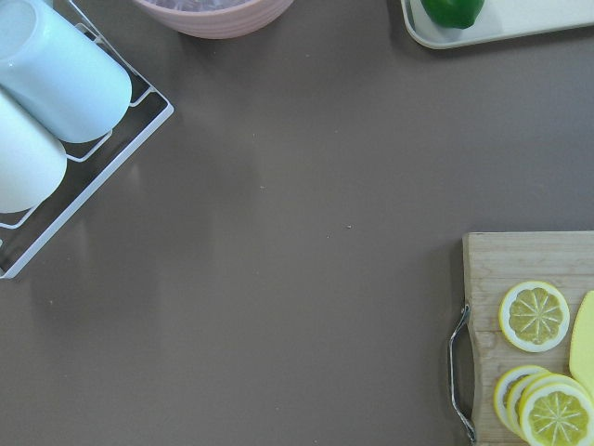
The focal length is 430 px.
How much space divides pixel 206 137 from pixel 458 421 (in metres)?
0.35

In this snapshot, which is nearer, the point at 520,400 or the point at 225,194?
the point at 520,400

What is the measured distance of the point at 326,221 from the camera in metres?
0.41

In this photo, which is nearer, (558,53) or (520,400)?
(520,400)

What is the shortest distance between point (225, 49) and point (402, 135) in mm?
198

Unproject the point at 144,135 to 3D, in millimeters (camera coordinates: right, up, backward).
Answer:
(-150, 89, -424)

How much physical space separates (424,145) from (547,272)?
0.513 feet

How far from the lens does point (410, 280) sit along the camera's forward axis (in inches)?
15.53

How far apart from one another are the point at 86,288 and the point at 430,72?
39.1 centimetres

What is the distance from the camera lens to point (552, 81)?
41.5cm

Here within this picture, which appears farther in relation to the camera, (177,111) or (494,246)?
(177,111)

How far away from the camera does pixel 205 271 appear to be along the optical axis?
0.41 m

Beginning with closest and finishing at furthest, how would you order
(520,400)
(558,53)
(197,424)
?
(520,400) → (197,424) → (558,53)

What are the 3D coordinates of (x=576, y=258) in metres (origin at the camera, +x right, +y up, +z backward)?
(0.244, -0.029, -0.376)

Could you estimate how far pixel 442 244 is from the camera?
1.305 feet

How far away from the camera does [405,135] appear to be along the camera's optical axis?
415mm

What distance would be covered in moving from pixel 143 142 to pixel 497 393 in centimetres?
39.6

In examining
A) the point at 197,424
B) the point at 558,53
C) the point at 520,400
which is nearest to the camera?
the point at 520,400

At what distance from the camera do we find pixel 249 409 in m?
0.39

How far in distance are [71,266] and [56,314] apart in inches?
1.84

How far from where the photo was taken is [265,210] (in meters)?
0.41

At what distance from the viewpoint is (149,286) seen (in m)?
0.41

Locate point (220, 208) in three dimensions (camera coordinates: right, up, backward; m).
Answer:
(-0.074, 0.016, -0.414)
